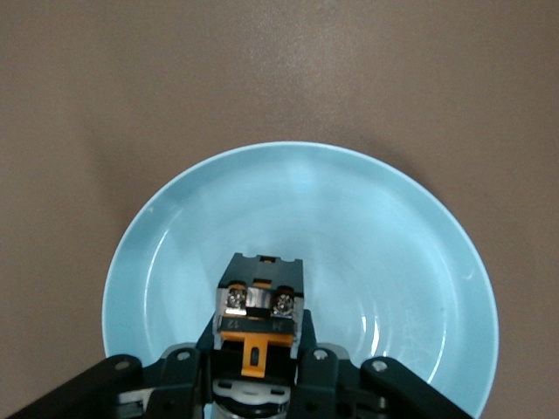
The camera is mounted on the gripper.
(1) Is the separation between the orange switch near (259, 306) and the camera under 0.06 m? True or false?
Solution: false
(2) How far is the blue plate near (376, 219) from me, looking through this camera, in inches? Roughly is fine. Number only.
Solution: 6
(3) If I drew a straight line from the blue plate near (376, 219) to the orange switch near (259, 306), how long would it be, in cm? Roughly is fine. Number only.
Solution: 8
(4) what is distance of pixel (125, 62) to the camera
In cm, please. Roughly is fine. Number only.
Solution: 17
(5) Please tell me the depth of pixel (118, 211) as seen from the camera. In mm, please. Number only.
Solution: 179
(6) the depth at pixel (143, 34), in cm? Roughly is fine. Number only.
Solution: 17
